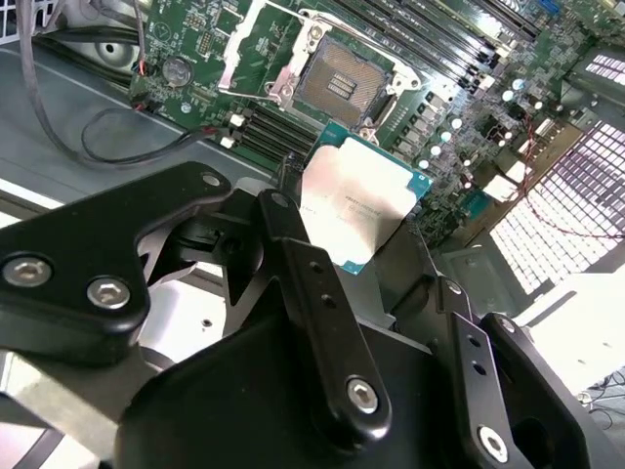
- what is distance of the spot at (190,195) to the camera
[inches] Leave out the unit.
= 4
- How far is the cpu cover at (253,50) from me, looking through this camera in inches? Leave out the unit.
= 11
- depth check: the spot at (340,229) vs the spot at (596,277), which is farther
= spot at (596,277)
